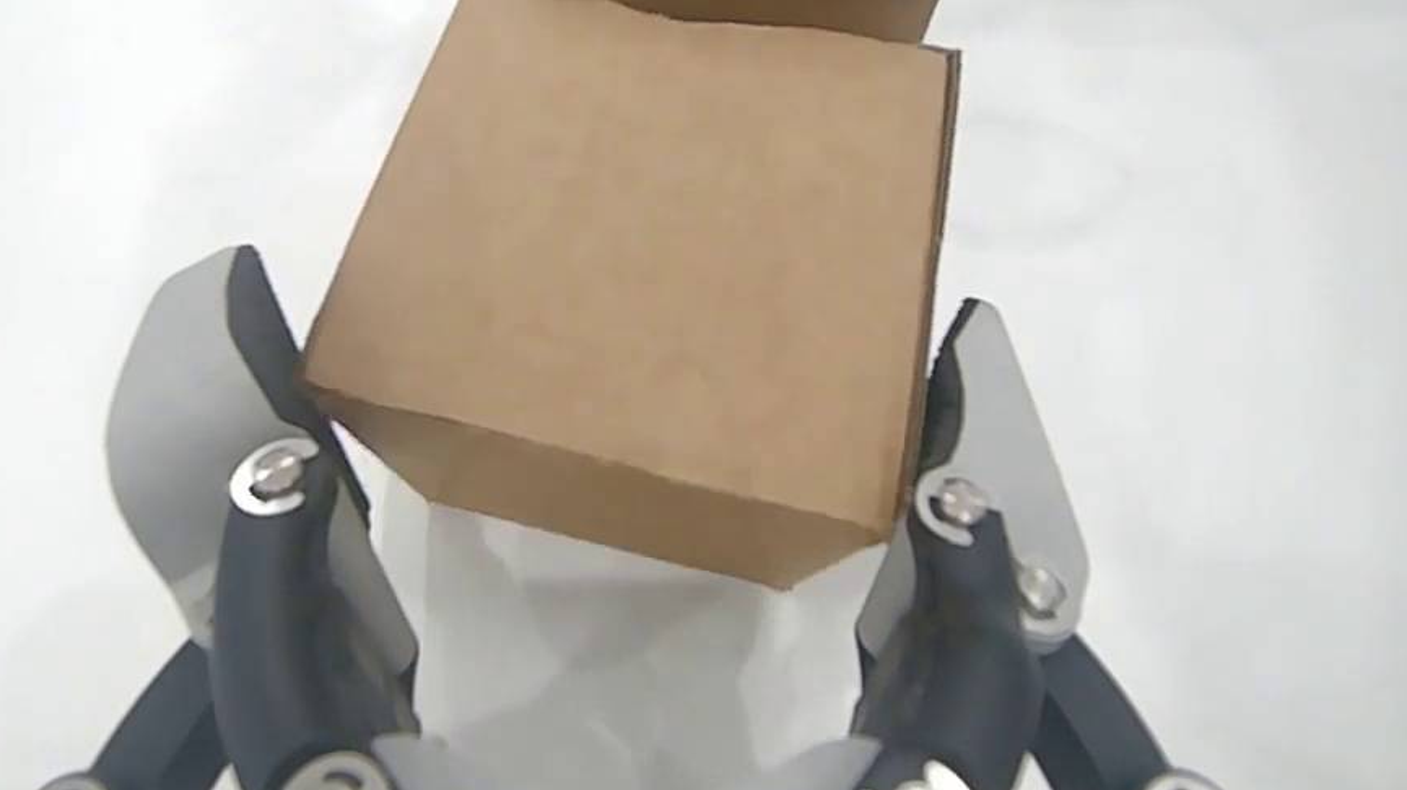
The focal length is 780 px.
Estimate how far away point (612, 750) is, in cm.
14.8
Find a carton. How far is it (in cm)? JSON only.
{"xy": [653, 272], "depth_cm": 10.4}
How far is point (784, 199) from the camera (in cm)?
11.1
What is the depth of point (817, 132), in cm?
11.7
